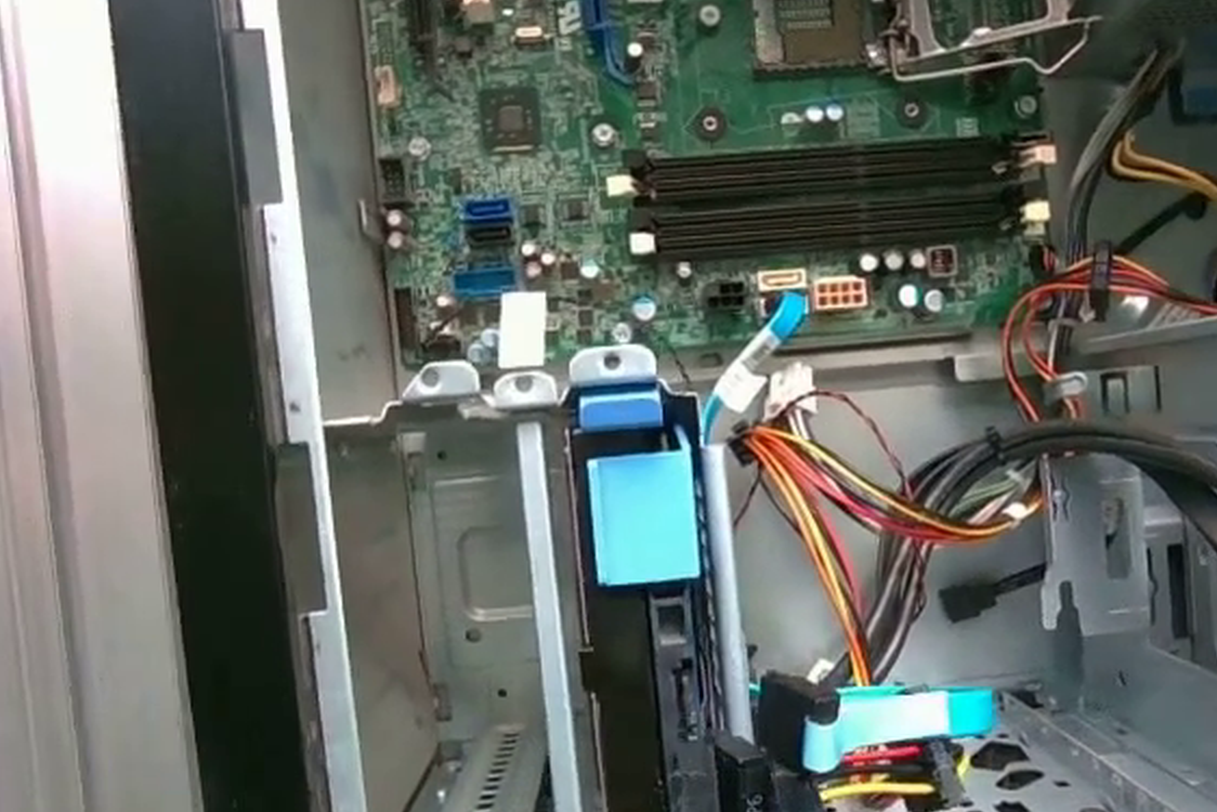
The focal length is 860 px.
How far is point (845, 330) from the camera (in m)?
0.319
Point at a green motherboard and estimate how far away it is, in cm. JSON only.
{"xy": [533, 74], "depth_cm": 30.6}
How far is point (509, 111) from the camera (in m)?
0.305
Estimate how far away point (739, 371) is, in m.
0.266
